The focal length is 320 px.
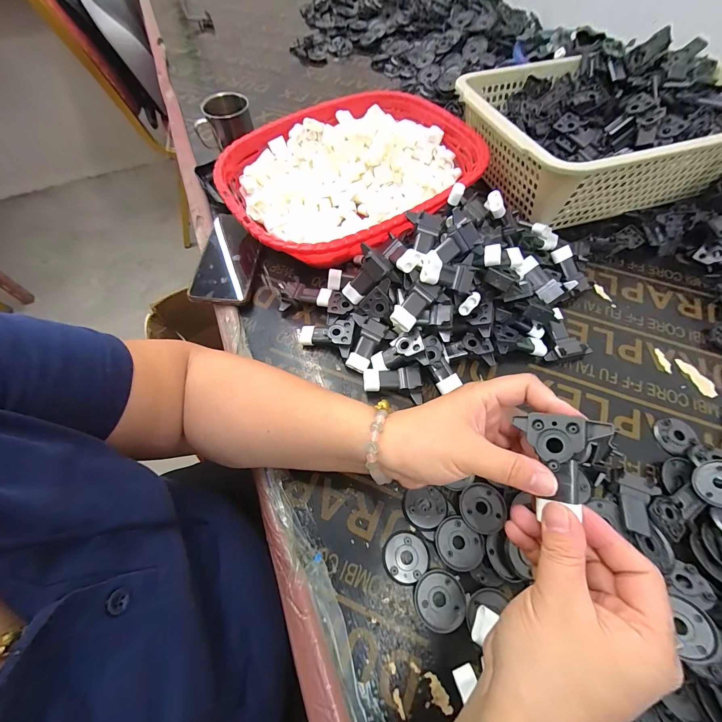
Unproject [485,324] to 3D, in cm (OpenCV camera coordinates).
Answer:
(14.0, -4.1, 36.2)

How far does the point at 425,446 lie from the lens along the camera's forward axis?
227mm

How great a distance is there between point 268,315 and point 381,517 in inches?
11.02

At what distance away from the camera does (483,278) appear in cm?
37.0

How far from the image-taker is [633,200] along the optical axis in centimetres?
44.5

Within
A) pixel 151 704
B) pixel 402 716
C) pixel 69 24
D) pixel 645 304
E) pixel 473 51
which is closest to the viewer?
pixel 151 704

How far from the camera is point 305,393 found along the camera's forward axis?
28.5cm

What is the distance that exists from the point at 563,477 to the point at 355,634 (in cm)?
21.7

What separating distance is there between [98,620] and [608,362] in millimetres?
505

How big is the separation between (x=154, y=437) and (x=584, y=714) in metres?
0.33

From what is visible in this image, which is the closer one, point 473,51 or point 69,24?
point 473,51

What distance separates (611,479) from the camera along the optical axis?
31.6 cm

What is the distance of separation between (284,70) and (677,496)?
1011 mm

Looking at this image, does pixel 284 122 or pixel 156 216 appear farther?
pixel 156 216

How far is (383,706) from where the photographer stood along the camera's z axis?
0.829ft

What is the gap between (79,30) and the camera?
923 mm

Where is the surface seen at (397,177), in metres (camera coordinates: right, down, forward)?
(0.058, -0.287, 0.505)

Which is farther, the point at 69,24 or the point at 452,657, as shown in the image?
the point at 69,24

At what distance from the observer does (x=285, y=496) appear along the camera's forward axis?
0.33m

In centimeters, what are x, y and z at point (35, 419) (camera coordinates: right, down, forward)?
(-20.2, 3.6, 20.0)

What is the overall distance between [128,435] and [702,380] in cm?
59.7

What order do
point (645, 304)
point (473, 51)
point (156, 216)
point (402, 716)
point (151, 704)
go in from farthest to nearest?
point (156, 216) → point (473, 51) → point (645, 304) → point (402, 716) → point (151, 704)

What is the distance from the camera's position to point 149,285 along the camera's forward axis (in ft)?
4.41
